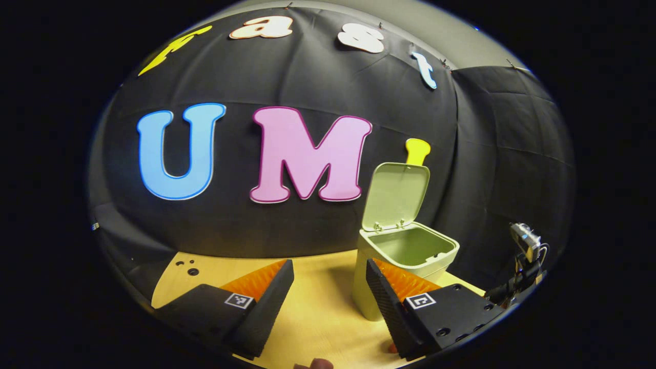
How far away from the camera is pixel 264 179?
442 mm

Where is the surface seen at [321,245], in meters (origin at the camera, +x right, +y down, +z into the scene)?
(-0.027, 0.272, 0.639)

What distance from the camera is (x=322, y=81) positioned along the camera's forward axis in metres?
0.408

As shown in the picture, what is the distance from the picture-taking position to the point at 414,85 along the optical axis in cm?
53.4

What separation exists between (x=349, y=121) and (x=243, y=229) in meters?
0.528

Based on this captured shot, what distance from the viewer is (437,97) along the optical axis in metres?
0.616

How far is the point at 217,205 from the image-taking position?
413 millimetres

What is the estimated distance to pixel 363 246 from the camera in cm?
36.3

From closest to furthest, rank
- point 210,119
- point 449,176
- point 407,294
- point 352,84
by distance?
point 407,294
point 210,119
point 352,84
point 449,176

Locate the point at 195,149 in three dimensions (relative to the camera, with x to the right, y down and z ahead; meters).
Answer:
(-0.354, -0.115, 0.322)

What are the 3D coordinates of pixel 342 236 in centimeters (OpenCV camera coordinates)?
(6.1, 23.2, 65.7)

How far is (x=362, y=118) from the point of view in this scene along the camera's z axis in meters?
0.488

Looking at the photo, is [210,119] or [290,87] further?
[290,87]

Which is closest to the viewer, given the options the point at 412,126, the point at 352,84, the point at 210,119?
the point at 210,119

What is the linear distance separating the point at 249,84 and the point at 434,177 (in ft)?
3.106

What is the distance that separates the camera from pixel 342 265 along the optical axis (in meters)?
0.610

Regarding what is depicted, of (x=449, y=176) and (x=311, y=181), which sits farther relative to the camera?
(x=449, y=176)

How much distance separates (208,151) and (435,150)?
3.152 ft

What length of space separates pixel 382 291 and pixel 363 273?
12.50 inches

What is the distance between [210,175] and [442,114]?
1095mm

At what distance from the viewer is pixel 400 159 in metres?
0.611

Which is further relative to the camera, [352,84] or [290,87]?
[352,84]

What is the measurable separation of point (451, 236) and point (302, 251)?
0.856 metres
